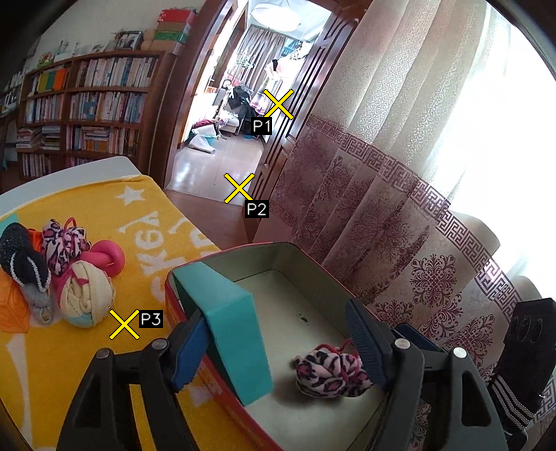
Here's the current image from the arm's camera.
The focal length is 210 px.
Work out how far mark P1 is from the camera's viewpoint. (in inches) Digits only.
145.6
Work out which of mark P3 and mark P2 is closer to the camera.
mark P3
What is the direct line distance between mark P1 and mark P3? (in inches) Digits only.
180.6
